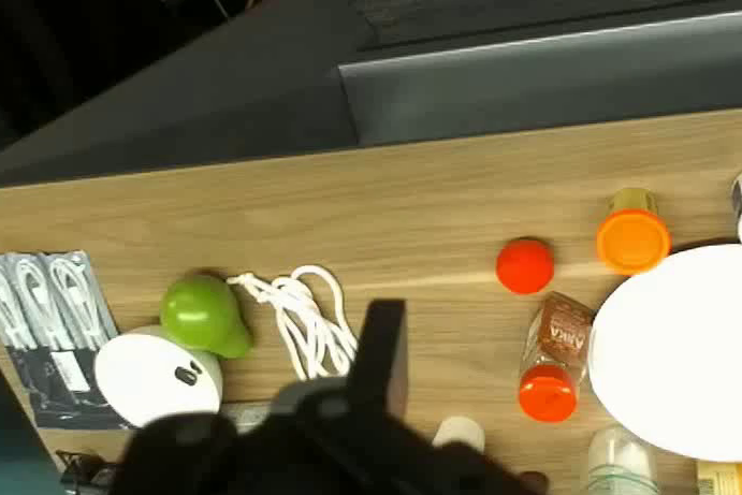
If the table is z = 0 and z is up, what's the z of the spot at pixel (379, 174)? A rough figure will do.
roughly 0 mm
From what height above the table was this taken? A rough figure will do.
roughly 551 mm
